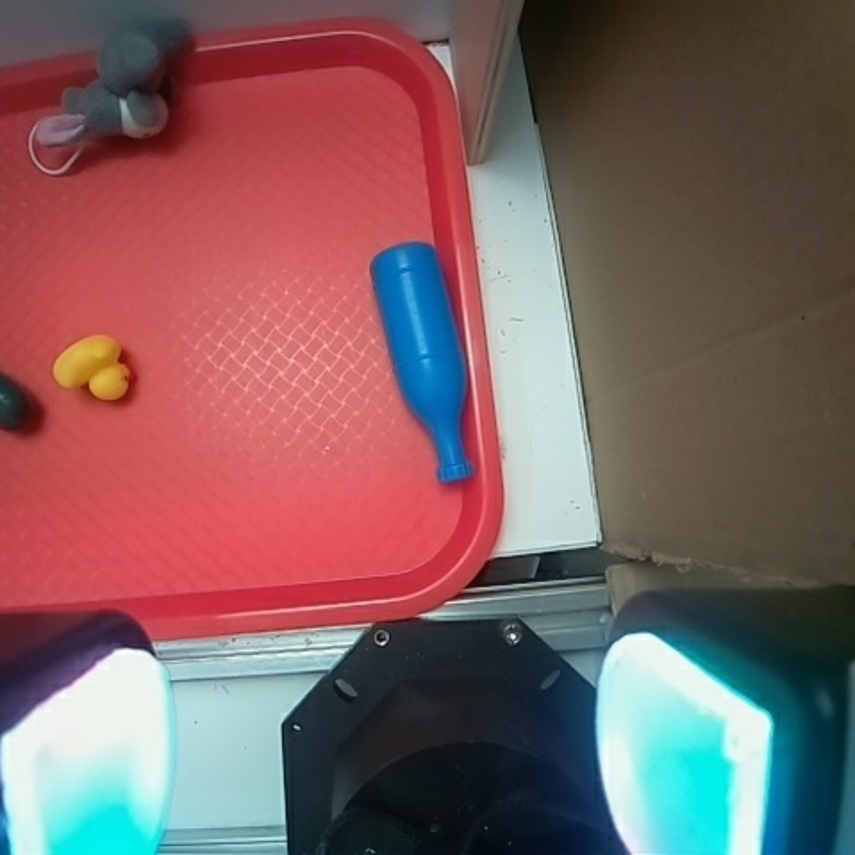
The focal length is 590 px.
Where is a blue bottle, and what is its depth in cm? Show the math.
Pixel: (422, 347)
Edges: (400, 244), (458, 482)
Size in pixels = sqrt((458 - 400)^2 + (482 - 244)^2) = 245 px
True size: about 11.5 cm
Depth = focal length * true size / size in pixels = 590 * 11.5 / 245 = 27.7 cm
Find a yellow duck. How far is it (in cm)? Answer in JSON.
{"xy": [93, 368], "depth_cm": 28.8}
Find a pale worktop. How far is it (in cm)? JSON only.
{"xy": [538, 447], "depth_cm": 29.9}
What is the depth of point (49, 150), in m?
0.311
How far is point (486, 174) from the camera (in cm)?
30.7
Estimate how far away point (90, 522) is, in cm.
29.8
